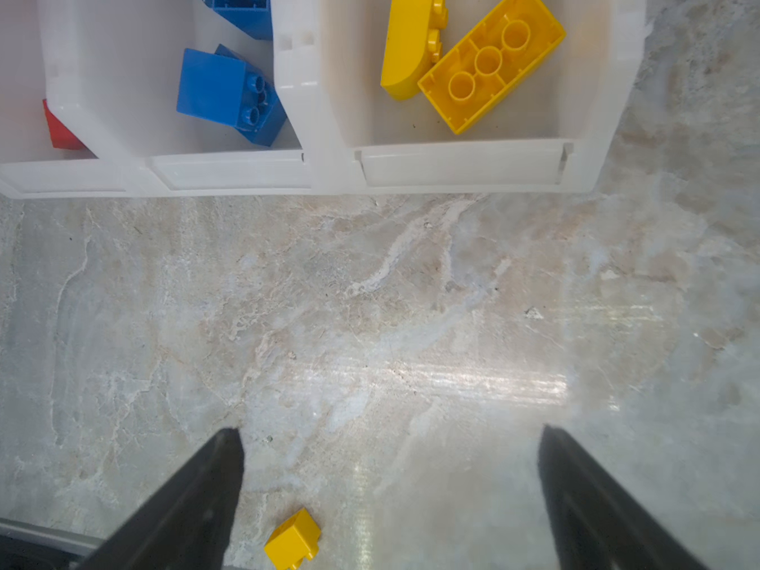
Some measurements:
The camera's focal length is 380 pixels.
Operator: how much the gripper must go left-right, up-down and front-back for touching the studded blue brick at 225,94?
(a) left by 3.7 inches; up by 2.4 inches; forward by 5.8 inches
(b) right by 3.7 inches; down by 2.4 inches; forward by 5.8 inches
(c) right by 3.7 inches; up by 2.4 inches; forward by 5.8 inches
(d) left by 3.7 inches; down by 2.4 inches; forward by 5.8 inches
Robot: (a)
Operator: how should the end effector move to reach the yellow lego at 417,9, relative to itself
(a) right by 0.3 inches; up by 3.8 inches; forward by 5.6 inches
(b) right by 0.3 inches; down by 3.8 inches; forward by 5.6 inches
Robot: (a)
